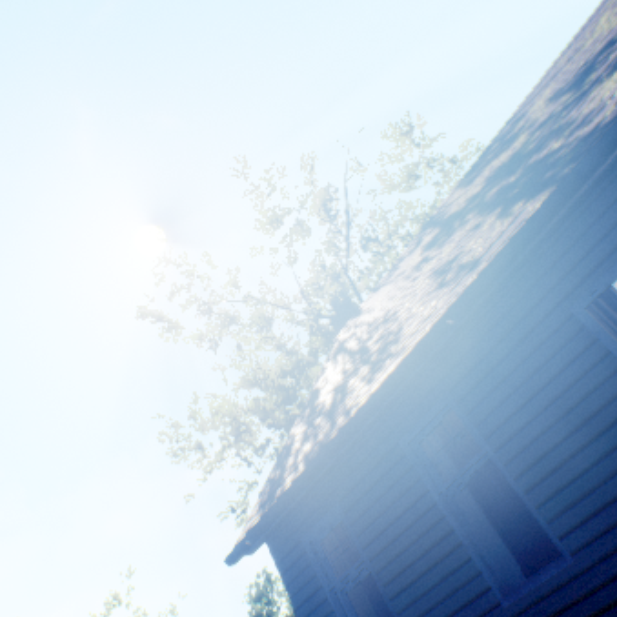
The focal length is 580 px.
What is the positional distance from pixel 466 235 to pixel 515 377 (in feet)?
8.88

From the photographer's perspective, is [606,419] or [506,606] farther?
[506,606]

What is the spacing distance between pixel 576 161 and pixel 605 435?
2735 millimetres

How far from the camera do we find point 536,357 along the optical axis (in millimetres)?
6512

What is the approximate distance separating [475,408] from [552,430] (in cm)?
88

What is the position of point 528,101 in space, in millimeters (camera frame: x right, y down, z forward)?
(4360, -4172, 11551)

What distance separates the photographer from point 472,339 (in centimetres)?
707

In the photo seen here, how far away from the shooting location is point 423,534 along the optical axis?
7539mm

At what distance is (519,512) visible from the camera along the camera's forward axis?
7.01 m

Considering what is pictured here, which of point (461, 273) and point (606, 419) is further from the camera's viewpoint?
point (461, 273)

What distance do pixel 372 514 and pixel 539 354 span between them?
3225 millimetres

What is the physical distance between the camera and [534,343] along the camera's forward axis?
6.53m

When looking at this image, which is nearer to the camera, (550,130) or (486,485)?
(486,485)

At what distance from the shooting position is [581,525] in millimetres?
6181

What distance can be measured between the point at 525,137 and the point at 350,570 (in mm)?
7044

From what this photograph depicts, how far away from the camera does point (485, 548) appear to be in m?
12.2

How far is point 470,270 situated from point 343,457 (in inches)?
127

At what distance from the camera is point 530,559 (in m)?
7.05

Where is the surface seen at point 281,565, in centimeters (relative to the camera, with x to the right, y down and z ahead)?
(-45, 392, 943)

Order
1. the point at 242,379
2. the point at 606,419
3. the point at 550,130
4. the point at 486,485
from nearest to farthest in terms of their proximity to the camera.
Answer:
1. the point at 606,419
2. the point at 486,485
3. the point at 550,130
4. the point at 242,379

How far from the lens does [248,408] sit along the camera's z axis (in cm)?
2395

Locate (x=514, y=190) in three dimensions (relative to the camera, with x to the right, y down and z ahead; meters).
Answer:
(2.69, -1.59, 7.73)

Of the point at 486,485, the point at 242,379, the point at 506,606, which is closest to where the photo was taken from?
the point at 506,606
